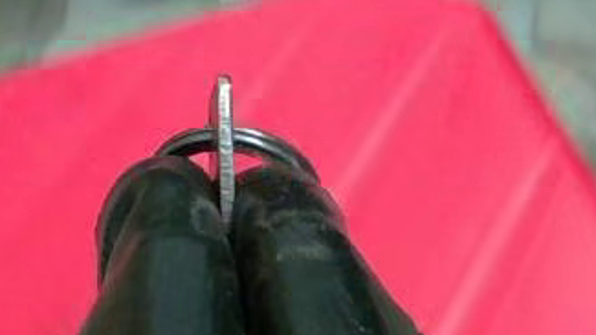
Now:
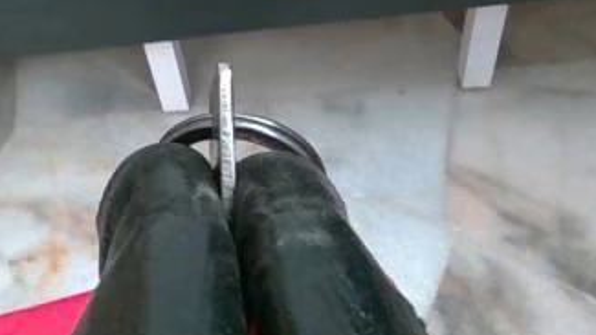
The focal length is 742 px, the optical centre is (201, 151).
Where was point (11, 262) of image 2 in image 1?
hidden
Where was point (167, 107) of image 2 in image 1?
out of view
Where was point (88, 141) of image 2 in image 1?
[142, 30]
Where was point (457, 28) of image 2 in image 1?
out of view
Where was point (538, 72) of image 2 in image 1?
out of view
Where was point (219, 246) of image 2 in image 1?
on the gripper
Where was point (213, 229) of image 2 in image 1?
on the gripper
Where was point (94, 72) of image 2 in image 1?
out of view
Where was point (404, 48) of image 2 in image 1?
out of view
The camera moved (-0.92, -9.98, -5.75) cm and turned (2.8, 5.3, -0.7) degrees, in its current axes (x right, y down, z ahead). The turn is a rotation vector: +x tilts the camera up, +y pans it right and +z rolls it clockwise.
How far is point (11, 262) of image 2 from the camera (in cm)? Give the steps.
Same point in image 1: hidden, so can't triangulate
Depth ≈ 91.1 cm
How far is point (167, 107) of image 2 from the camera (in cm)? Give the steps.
Same point in image 1: out of view, so can't triangulate
Depth ≈ 101.8 cm
